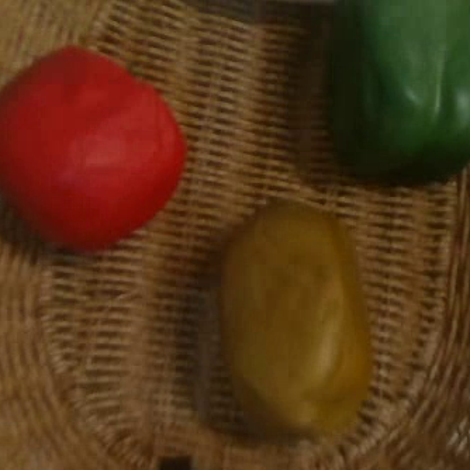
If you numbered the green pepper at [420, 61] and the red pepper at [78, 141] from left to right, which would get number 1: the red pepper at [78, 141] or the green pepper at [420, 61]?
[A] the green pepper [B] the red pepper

B

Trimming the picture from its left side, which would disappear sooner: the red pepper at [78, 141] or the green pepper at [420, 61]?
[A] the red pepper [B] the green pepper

A

